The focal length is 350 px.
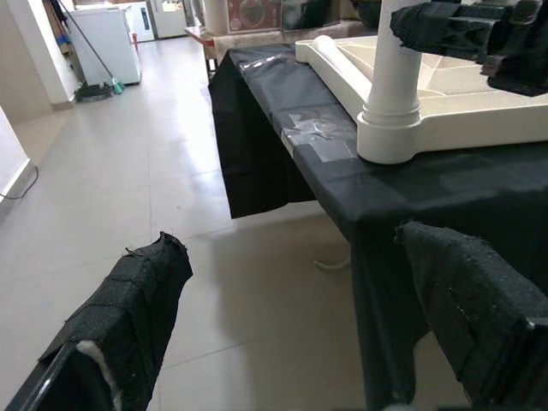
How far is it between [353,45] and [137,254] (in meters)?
0.653

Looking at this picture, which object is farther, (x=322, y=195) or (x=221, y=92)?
(x=221, y=92)

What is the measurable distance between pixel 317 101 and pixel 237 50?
504mm

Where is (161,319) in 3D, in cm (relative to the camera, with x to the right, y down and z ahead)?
(-2.8, 2.8, 8.3)

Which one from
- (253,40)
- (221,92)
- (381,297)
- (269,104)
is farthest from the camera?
(253,40)

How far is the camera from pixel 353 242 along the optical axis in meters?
0.242

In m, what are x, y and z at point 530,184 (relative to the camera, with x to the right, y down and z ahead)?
(0.190, -0.015, 0.262)

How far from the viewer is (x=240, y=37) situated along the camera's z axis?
1.200 meters

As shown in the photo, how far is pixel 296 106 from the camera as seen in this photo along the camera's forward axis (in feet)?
1.544

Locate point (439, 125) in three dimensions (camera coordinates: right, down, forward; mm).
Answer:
(136, -67, 294)

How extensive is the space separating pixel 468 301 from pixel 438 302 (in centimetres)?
1.2

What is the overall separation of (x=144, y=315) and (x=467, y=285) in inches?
2.72

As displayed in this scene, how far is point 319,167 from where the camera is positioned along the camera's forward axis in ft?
1.024

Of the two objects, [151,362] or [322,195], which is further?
[322,195]

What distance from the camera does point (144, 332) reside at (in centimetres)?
7.4

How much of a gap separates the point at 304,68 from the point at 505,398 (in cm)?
66.1

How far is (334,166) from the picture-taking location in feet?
1.018

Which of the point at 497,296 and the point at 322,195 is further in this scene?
the point at 322,195

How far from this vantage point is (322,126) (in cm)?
40.0

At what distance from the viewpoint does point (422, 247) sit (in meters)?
0.093

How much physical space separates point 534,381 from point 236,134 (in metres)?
0.996

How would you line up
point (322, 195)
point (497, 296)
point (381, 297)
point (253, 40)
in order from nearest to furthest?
point (497, 296) → point (381, 297) → point (322, 195) → point (253, 40)

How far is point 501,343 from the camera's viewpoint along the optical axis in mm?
63
